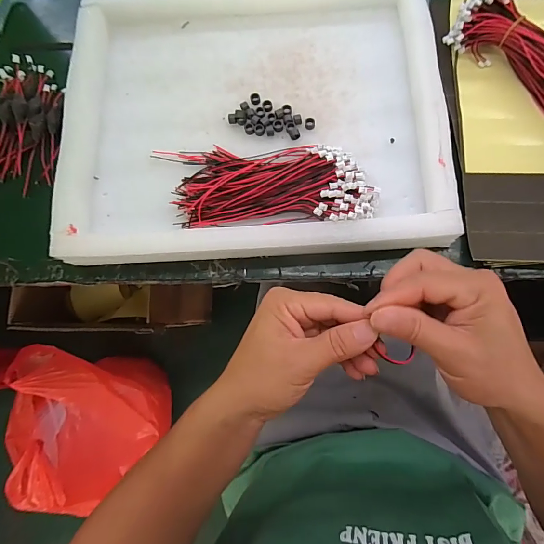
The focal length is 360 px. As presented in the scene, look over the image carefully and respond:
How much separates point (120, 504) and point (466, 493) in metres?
0.273

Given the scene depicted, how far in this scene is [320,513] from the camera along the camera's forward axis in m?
0.312

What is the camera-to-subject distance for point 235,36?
37.5 cm

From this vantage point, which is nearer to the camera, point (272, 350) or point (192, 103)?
point (272, 350)

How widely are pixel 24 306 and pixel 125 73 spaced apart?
584mm

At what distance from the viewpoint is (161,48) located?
0.375m

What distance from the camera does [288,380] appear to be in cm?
23.5

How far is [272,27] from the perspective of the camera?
1.223 ft

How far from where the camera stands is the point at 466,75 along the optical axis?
34.6cm

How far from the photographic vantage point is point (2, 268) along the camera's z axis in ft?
1.237

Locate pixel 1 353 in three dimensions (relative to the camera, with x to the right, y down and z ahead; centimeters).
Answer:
(-70.8, 20.5, 105.0)

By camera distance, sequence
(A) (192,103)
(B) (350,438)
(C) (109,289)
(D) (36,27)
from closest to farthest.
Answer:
(A) (192,103), (B) (350,438), (D) (36,27), (C) (109,289)

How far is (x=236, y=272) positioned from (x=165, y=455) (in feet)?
0.506

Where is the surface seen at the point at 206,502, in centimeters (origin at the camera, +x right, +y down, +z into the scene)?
(-4.3, 15.9, 27.7)

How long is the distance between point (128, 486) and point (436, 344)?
9.53 inches

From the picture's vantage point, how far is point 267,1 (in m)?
0.370

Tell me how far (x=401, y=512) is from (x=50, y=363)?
2.834ft

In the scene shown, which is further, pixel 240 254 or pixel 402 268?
pixel 240 254

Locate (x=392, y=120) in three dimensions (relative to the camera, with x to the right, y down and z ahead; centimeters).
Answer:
(12.0, -15.1, 33.6)

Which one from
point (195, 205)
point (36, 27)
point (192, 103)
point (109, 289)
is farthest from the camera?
point (109, 289)

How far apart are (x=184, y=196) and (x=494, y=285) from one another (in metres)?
0.261

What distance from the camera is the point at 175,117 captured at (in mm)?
362

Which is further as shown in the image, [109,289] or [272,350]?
[109,289]
